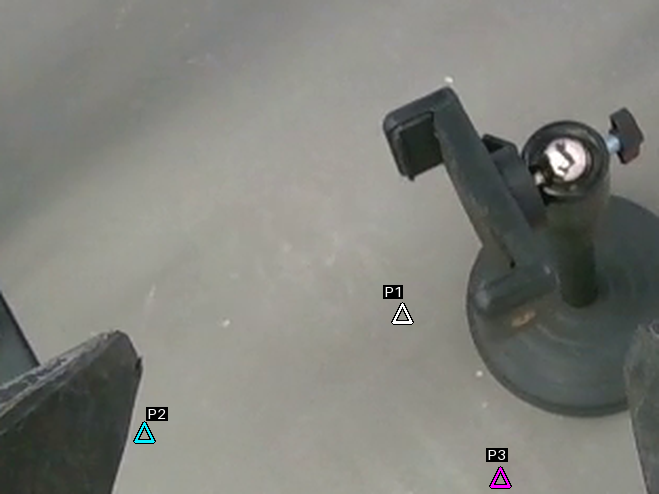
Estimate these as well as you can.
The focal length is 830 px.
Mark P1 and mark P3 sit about 9.6 cm from each other.
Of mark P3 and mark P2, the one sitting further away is mark P2.
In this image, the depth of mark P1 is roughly 43.0 cm.
